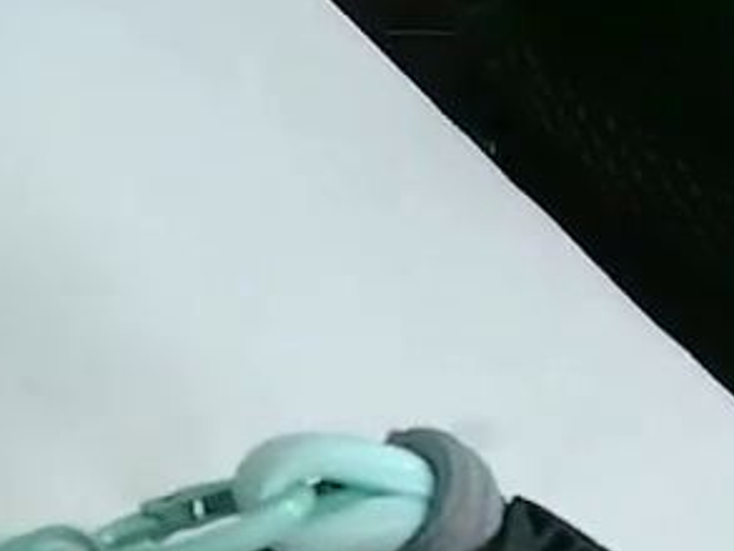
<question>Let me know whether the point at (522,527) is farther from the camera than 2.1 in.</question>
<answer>yes</answer>
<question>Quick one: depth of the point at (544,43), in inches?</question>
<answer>Its depth is about 30 in.</answer>
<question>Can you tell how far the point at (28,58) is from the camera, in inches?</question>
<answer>Maybe 17 in.</answer>
